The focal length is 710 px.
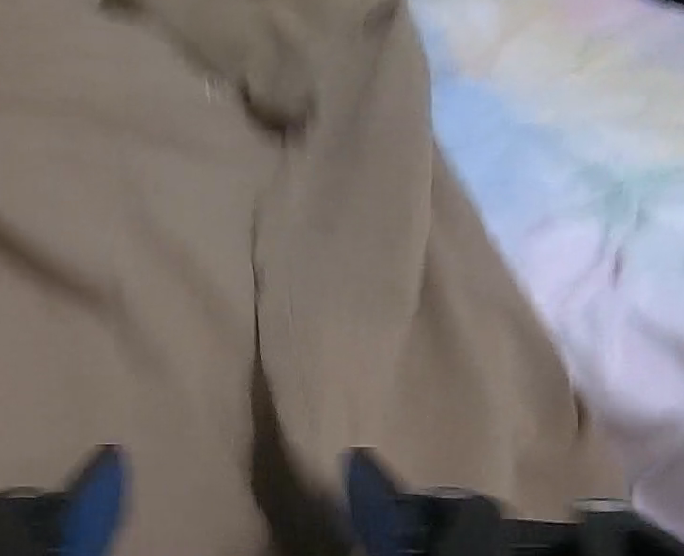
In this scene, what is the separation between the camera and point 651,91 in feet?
2.402

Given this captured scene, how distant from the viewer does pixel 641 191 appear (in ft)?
1.841

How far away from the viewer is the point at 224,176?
1.275ft

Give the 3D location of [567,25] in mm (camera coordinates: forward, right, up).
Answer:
(793, 283, 305)

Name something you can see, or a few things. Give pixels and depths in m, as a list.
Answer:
- tan shirt [136,240]: 0.328 m
- pastel bedspread [657,165]: 0.607 m

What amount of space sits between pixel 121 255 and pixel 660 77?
2.334 ft

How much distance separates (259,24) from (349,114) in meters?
0.117

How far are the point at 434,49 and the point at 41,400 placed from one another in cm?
51.3

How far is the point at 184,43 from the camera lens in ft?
1.543

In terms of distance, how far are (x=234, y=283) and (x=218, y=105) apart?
16.9 cm

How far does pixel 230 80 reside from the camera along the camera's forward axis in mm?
472

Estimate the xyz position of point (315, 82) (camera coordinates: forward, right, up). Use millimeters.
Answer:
(492, -17, 140)

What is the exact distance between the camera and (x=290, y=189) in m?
0.388

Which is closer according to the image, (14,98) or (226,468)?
(226,468)

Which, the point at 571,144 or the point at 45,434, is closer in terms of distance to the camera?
the point at 45,434

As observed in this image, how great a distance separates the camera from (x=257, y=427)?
272mm

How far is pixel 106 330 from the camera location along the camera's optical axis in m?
0.287

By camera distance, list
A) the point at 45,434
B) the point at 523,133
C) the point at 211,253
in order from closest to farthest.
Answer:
the point at 45,434, the point at 211,253, the point at 523,133
